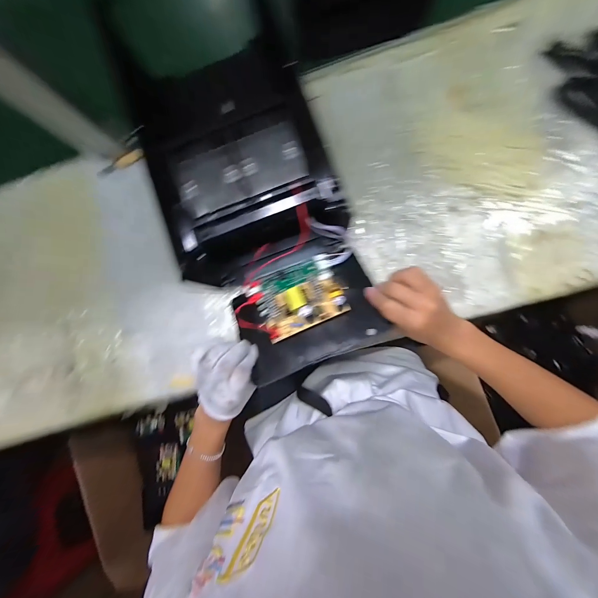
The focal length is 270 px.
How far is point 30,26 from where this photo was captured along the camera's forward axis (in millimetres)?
283

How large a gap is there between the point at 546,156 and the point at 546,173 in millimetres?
25

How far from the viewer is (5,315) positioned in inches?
28.70

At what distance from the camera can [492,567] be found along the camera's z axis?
0.558 ft

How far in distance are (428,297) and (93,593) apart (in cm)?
115.9

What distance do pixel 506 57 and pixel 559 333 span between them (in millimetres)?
647

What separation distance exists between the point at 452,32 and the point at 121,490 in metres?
1.343

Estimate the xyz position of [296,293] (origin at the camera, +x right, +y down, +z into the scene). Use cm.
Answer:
(-0.3, -0.7, 34.4)

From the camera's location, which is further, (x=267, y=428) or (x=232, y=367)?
(x=267, y=428)

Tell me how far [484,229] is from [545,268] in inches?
3.69

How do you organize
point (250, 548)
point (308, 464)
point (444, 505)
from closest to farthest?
1. point (444, 505)
2. point (250, 548)
3. point (308, 464)

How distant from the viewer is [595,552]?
167 millimetres

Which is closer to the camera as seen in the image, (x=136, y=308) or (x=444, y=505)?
(x=444, y=505)

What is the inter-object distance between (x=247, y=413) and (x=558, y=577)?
1.724ft

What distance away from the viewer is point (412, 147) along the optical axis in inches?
15.96

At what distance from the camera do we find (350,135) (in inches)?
15.88

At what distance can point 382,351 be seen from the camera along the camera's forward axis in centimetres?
57.4

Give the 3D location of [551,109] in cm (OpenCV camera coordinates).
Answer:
(34.4, -25.8, 37.5)

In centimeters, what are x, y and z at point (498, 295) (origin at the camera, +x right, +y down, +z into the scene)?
(27.6, -0.4, 38.0)

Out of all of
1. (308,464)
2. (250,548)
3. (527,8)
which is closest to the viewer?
(250,548)

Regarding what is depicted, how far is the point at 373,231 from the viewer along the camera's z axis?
0.403 meters

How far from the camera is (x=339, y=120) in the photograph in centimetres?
39.7

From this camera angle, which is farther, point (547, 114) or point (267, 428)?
point (267, 428)
